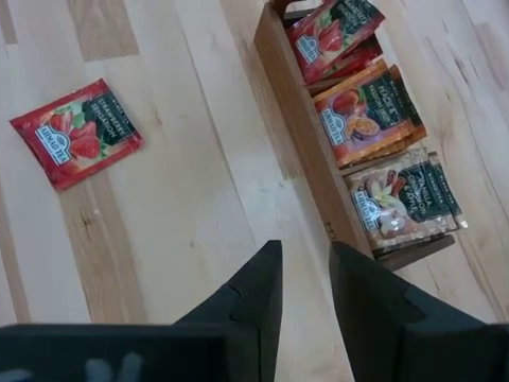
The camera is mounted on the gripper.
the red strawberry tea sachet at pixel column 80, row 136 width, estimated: 2.9 inches
